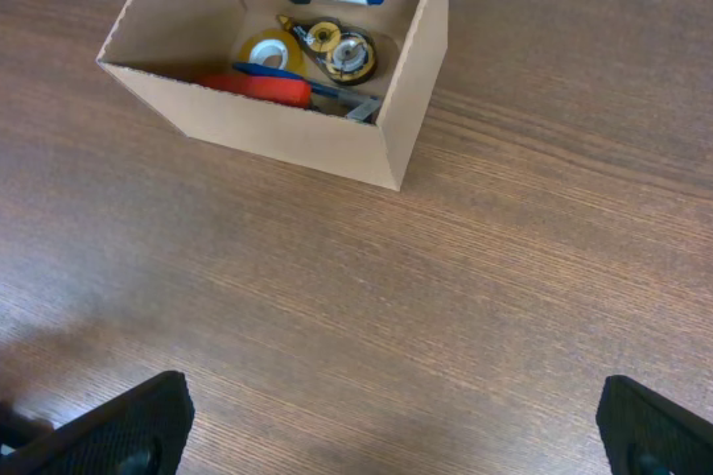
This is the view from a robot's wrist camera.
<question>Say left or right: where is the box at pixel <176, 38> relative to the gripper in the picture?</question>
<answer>Left</answer>
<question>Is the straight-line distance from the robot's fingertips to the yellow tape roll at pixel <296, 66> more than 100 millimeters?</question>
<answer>Yes</answer>
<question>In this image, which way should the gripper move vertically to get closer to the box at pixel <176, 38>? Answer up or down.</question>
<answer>Up</answer>
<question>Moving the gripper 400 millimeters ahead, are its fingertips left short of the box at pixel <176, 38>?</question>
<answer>No</answer>
